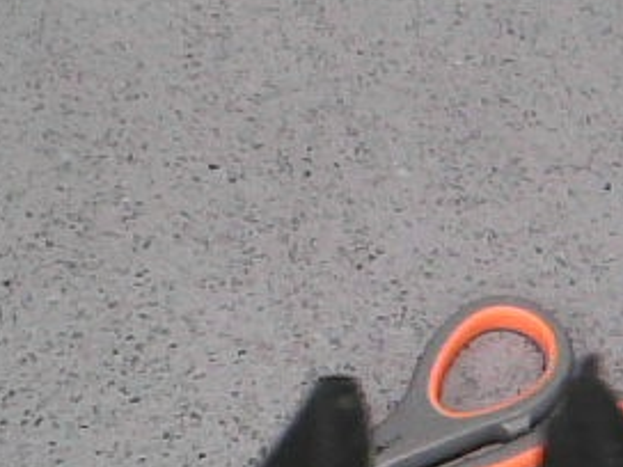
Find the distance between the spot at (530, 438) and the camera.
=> 31.0 centimeters.
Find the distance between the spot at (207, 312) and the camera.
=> 34.9 centimeters.
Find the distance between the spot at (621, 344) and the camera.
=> 33.9 centimeters.
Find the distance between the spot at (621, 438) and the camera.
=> 10.1 centimeters.
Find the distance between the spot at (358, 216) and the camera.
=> 37.0 centimeters.
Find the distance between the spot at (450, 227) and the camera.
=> 36.7 centimeters.
